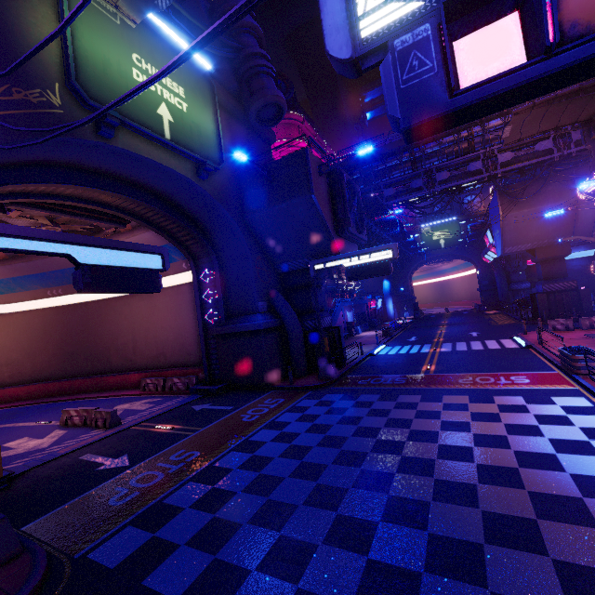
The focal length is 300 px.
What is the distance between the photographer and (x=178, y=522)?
6.86 meters

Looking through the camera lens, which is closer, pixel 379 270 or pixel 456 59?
pixel 456 59

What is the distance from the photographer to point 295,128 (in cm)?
4997

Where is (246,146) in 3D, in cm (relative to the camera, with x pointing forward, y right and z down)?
(2053, -350, -1043)

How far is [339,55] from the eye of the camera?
2.61 metres

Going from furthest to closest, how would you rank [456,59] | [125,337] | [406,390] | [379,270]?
[125,337] → [379,270] → [406,390] → [456,59]

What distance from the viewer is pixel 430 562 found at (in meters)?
4.97

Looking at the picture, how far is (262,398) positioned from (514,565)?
42.1 ft

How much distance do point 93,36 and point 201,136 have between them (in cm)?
534

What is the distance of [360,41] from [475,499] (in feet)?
26.8

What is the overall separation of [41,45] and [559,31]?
371 cm

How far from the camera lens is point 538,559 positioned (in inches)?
188

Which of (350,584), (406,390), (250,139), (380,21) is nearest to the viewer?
(380,21)

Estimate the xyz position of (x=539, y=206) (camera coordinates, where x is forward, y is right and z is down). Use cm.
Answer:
(2769, 2254, -844)

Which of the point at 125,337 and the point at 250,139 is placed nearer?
the point at 250,139

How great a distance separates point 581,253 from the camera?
167 feet

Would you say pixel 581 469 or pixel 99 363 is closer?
pixel 581 469

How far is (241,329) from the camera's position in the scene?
1873 centimetres

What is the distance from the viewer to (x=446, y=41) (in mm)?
2084

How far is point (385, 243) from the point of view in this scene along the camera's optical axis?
38.8m

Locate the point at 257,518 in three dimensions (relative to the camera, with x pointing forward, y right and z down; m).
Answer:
(6.66, -0.91, 4.94)

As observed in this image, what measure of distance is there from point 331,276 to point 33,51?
5206cm

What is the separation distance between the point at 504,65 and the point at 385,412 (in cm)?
1175
